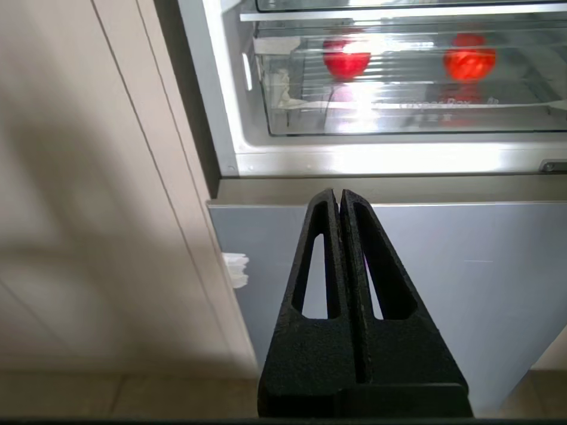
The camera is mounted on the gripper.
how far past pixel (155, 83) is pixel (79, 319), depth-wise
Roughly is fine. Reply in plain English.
It's 43 cm deeper.

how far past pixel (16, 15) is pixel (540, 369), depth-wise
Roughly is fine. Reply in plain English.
It's 55 cm deeper.

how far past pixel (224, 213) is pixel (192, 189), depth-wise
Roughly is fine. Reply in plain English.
It's 8 cm deeper.

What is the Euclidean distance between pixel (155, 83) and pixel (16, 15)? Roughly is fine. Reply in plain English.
It comes to 17 cm.

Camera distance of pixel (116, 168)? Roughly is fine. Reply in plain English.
62 cm.

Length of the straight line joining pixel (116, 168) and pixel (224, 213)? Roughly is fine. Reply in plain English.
It comes to 20 cm.

